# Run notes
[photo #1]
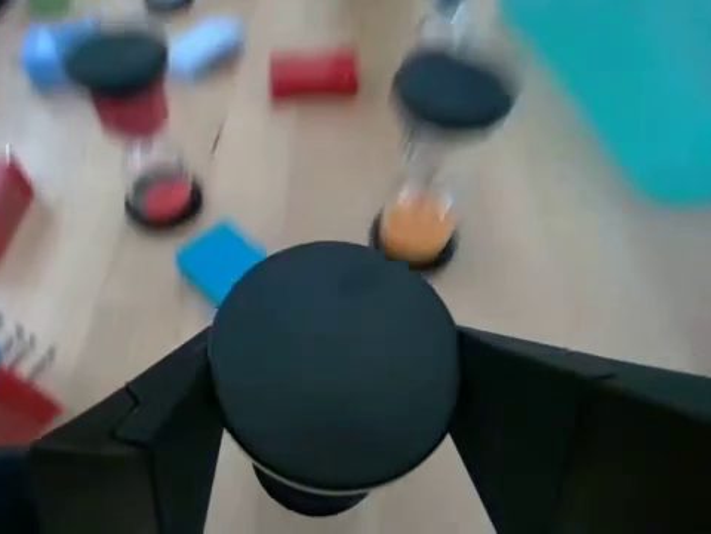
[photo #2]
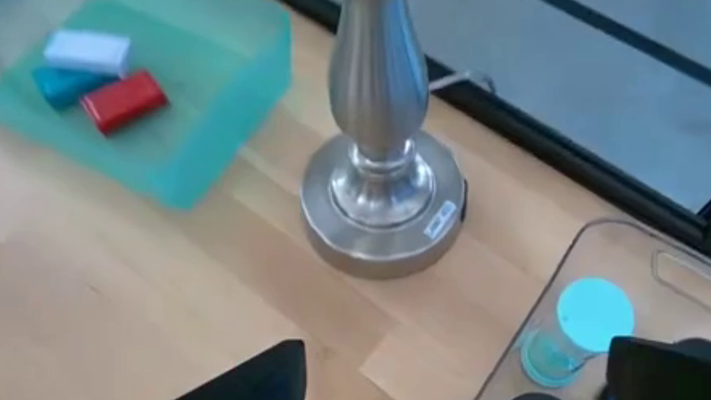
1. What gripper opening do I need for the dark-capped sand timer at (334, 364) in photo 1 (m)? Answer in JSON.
{"value_m": 0.046}
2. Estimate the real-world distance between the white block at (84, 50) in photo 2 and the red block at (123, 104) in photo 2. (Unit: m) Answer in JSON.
{"value_m": 0.059}
